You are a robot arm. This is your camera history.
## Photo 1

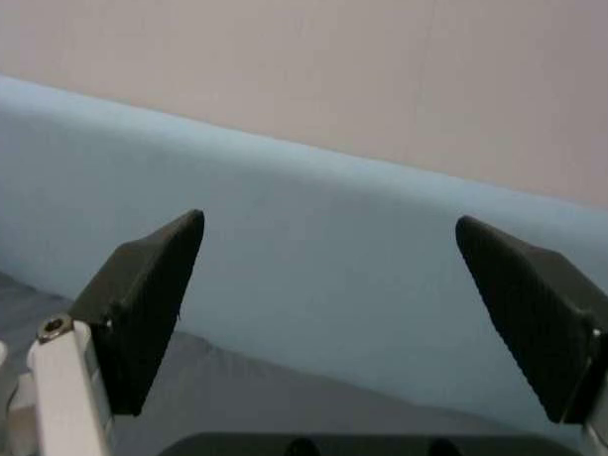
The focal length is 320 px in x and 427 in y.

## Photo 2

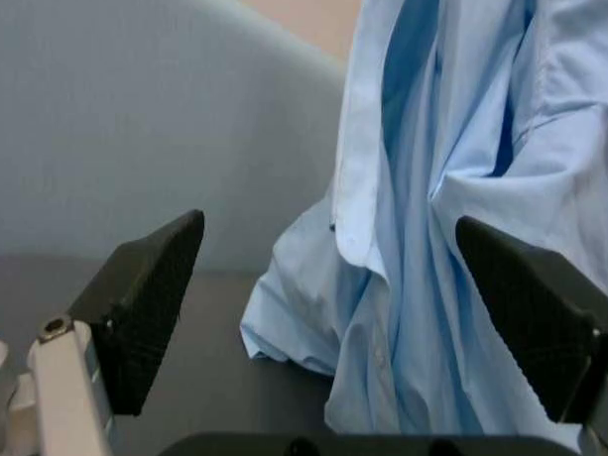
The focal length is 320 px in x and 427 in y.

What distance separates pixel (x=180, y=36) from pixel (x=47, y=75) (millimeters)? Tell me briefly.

I'd say 180 millimeters.

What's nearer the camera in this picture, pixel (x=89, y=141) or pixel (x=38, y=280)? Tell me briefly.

Pixel (x=38, y=280) is in front.

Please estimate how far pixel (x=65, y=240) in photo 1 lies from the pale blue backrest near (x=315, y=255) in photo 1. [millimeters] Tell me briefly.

Best guess: 628 millimeters.

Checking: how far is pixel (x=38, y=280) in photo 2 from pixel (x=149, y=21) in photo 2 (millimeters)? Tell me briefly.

approx 301 millimeters

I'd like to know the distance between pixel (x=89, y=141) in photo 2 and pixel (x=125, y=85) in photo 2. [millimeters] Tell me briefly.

The distance is about 80 millimeters.

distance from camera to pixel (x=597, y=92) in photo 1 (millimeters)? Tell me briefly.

It's roughly 614 millimeters from the lens.

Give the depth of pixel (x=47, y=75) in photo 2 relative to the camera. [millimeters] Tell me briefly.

It's roughly 420 millimeters from the lens.

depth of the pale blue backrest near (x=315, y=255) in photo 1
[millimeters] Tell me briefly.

That's 698 millimeters.

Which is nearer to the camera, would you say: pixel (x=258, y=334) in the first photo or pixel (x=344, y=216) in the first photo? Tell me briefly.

Pixel (x=344, y=216) in the first photo sits closer.

